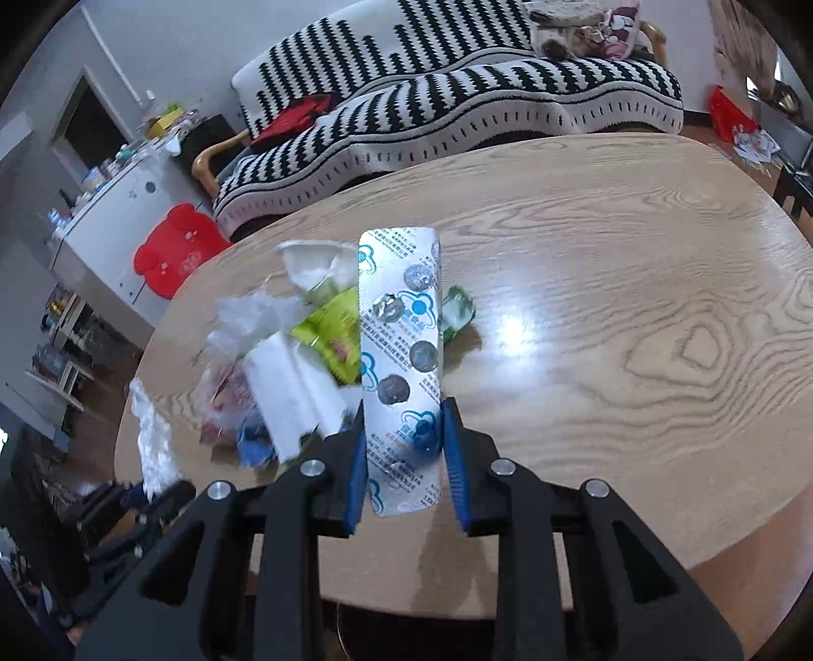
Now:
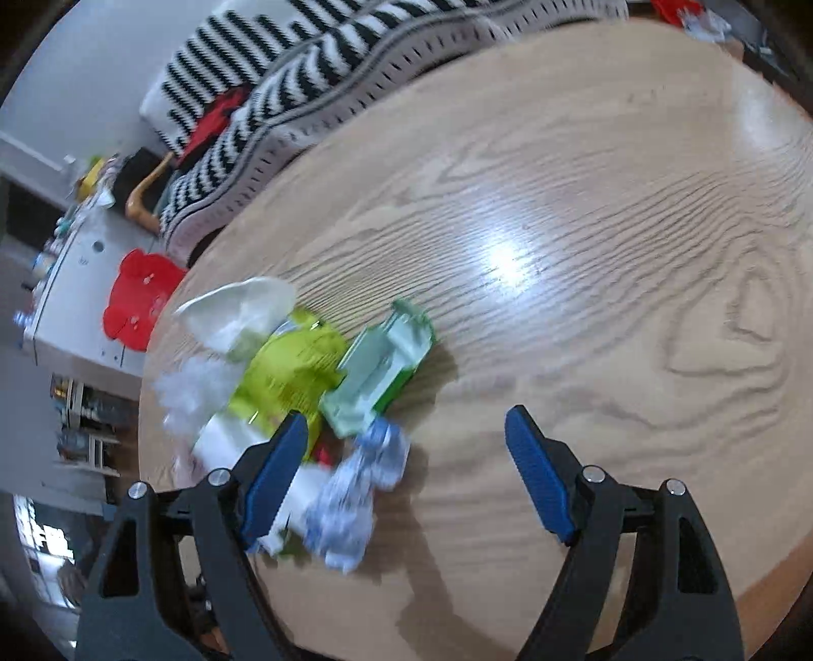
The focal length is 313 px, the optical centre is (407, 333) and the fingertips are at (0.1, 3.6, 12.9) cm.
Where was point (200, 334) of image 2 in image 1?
[289, 269]
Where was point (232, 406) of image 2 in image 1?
[294, 332]
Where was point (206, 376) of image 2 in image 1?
[273, 308]
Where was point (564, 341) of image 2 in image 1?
[556, 339]
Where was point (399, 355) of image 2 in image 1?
[444, 324]
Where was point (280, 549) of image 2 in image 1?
[295, 456]
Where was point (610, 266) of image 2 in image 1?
[598, 302]
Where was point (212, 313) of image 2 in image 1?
[305, 257]
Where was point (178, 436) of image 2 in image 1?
[220, 350]
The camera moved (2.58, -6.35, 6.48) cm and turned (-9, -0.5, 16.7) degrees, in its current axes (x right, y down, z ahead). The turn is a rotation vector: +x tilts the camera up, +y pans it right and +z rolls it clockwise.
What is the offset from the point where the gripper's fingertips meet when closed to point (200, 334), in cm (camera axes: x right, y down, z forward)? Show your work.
Match in image 1: (289, 269)
Lens distortion: large, but it mostly cancels out here
Without the rotation = (289, 269) rotated by (9, 0.5, -16.7) degrees = (267, 255)
Shift in y = 255 - 334 = -79 px
Pixels from centre = 255 - 333 = -78 px
Depth = (focal length * move down - pixels from centre * move ahead) / shift = (313 * (-6.35) - (-78) * 6.48) / (-79) = (-1987.55 - (-505.44)) / (-79) = -1482.11 / (-79) = 18.8 cm
Right of the camera: about -14.9 cm
Down from the camera: about 0.1 cm
Offset = (right, down, depth) - fingertips = (-14.9, 0.1, 18.8) - (0.1, 3.6, 12.9) = (-15.0, -3.5, 5.9) cm
Is that point where the fingertips would close? no
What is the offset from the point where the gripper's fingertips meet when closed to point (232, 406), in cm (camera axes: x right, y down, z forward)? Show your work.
Match in image 1: (294, 332)
Lens distortion: too large to triangulate
Depth: about 18.6 cm
Right of the camera: about -12.0 cm
Down from the camera: about 5.0 cm
Offset = (right, down, depth) - fingertips = (-12.0, 5.0, 18.6) - (0.1, 3.6, 12.9) = (-12.1, 1.4, 5.7) cm
Is that point where the fingertips would close? no
